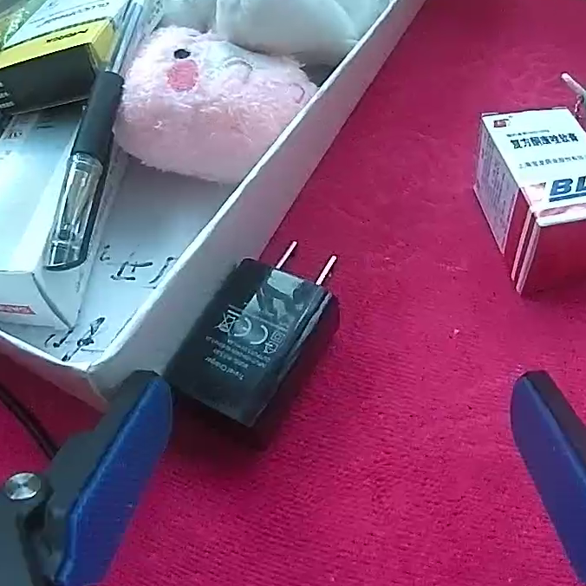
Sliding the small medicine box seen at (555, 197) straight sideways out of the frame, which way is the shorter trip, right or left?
Right

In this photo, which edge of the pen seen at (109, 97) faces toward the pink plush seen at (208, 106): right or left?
Right

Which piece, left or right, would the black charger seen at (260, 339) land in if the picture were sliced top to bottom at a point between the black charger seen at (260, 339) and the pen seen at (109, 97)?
Right

